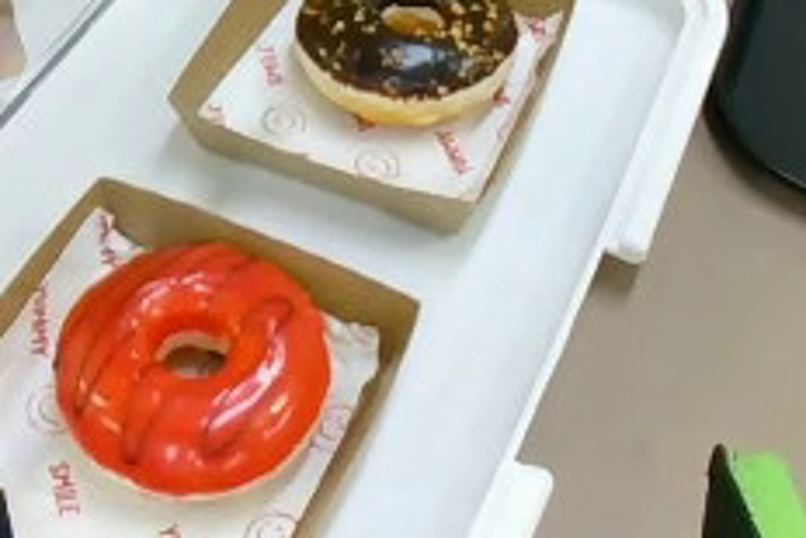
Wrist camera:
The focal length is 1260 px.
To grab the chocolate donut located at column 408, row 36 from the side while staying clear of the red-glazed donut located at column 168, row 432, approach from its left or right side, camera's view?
Right
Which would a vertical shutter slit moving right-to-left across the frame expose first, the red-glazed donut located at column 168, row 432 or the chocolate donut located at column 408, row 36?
The chocolate donut
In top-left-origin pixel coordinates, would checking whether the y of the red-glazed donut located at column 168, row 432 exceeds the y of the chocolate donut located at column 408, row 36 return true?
Yes
